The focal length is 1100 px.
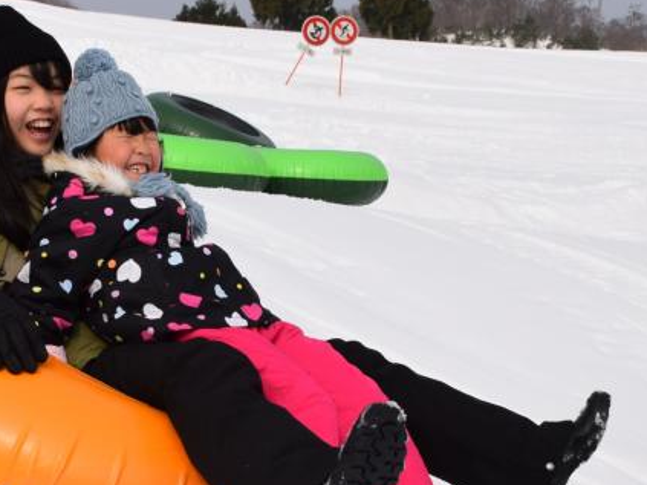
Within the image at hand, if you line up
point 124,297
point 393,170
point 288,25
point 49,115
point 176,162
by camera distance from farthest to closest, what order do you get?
point 288,25 > point 393,170 > point 176,162 > point 49,115 > point 124,297

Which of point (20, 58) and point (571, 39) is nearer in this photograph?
point (20, 58)

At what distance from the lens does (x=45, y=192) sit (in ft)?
9.49

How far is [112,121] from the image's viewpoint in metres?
2.71

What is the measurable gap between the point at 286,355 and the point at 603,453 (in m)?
2.08

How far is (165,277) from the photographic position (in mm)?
2468

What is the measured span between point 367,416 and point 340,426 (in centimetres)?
42

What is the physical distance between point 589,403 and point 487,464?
0.25 metres

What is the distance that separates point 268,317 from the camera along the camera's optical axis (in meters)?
2.60

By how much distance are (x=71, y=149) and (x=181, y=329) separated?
2.16 feet

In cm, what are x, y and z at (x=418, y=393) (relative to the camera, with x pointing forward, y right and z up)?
(249, 21, -34)

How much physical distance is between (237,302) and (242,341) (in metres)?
0.21

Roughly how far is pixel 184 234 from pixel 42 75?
0.70m

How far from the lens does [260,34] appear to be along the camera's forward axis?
2462 cm

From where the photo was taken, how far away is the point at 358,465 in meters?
1.88

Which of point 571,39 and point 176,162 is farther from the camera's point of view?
point 571,39

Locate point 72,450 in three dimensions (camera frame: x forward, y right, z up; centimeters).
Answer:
(212, -49, -41)

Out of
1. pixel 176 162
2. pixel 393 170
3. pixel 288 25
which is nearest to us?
pixel 176 162

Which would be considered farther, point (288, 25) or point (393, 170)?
point (288, 25)

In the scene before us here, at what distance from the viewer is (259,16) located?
35.6 meters

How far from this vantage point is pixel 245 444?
204cm

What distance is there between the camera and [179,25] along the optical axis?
25178mm

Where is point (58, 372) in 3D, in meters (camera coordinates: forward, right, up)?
(2.25, -0.55, -0.27)
